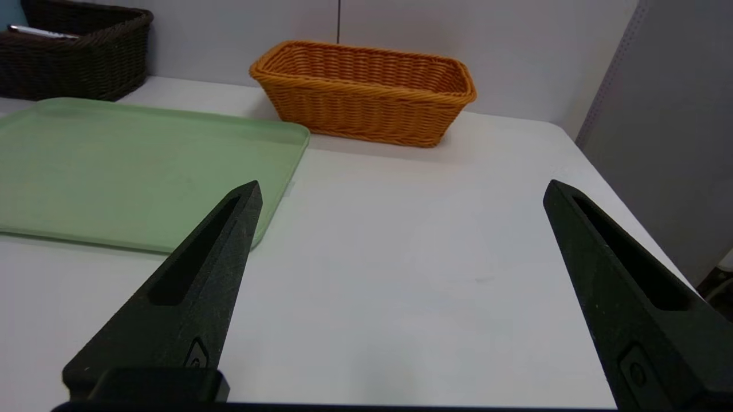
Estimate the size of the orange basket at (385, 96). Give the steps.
Physical size ≈ 25.5 cm
Opposite edges: (258, 82), (465, 105)
Size in the image = √((465 - 258)² + (105 - 82)²) = 208 px
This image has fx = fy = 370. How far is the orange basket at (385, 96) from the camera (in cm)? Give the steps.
Distance from the camera = focal length × physical size / size in the image = 370 × 25.5 / 208 = 45.4 cm
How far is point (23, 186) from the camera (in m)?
0.369
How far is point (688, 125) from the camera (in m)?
0.675
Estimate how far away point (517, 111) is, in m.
0.649
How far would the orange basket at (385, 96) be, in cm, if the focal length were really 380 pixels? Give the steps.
Distance from the camera = focal length × physical size / size in the image = 380 × 25.5 / 208 = 46.6 cm
